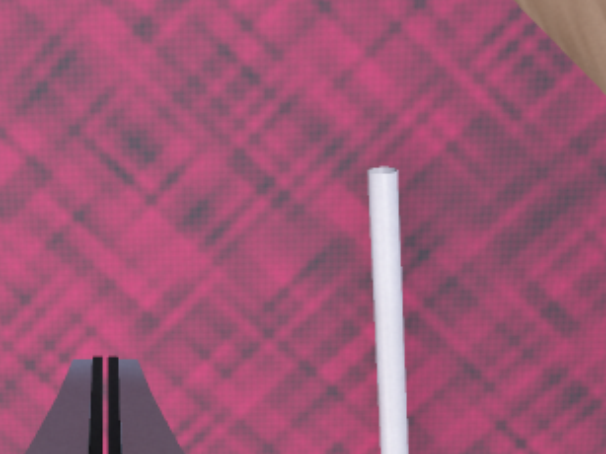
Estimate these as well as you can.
- Where along the depth axis is the point at (376, 289), counting from the camera in centimeters? Digits only.
= 14.5
- Now find how far the point at (421, 196) is from the point at (368, 83). Answer in centimeters. Digits only.
= 2.1
- How far into the scene is the point at (381, 135), counting from the camera in centimeters? Digits only.
= 14.1
- From the camera, how far is the point at (190, 174) in centimeters? Digits only.
= 13.6
- How far away from the viewer does the point at (129, 306) sit in centimeters? Digits only.
= 14.1
- At what distance from the camera does the point at (368, 83) appear in centimeters? Digits only.
= 13.8
- distance camera the point at (147, 249)
Answer in centimeters. Digits only.
= 13.9
- I'm checking: the point at (421, 196) further than 30 centimeters from the camera? Return a boolean.
= False
